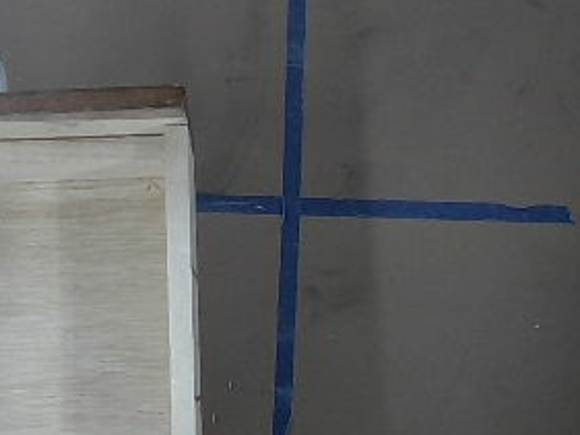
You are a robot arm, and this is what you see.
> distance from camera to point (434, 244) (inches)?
about 21.0 inches
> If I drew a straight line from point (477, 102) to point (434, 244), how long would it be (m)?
about 0.082 metres
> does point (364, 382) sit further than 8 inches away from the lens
yes
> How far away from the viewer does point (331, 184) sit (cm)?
about 53.2 centimetres
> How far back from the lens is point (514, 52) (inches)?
about 21.2 inches
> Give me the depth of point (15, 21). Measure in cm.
about 53.0 centimetres
